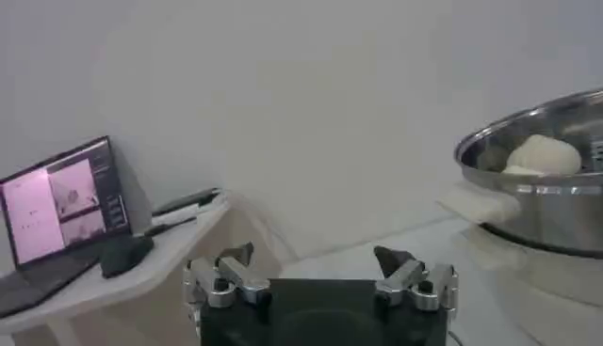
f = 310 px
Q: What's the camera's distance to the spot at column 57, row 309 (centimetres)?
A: 45.4cm.
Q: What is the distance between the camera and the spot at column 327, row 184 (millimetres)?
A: 723mm.
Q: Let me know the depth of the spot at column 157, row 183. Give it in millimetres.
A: 797mm.
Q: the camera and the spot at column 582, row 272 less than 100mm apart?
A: No.
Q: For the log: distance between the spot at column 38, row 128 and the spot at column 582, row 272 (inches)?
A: 43.5in.
